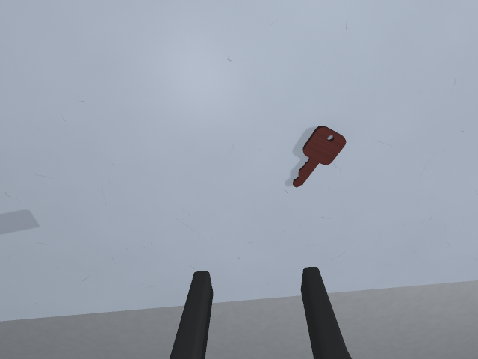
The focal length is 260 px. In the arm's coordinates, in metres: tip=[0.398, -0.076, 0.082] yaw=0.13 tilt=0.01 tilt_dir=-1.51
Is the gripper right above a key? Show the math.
Key: at (320, 151)
Spot straight below the gripper: (253, 170)
Gap right in the image ≈ 0.041 m
Gap up in the image ≈ 0.015 m
Image right, in the arm's axes = (cos(yaw), sin(yaw)) = (cos(0.13), sin(0.13)) = (0.992, 0.130)
Image up, in the arm's axes = (-sin(yaw), cos(yaw)) = (-0.130, 0.992)
Move = gap right * image right + gap up * image up = 0.041 * (0.992, 0.130) + 0.015 * (-0.130, 0.992) = (0.039, 0.020) m
Target = tip + move = (0.398, -0.076) + (0.039, 0.020) = (0.437, -0.056) m
Length of the move = sqrt(0.039^2 + 0.020^2) = 0.044 m
Lined up (within 0.02 m)? 0.044 >= 0.02, so no
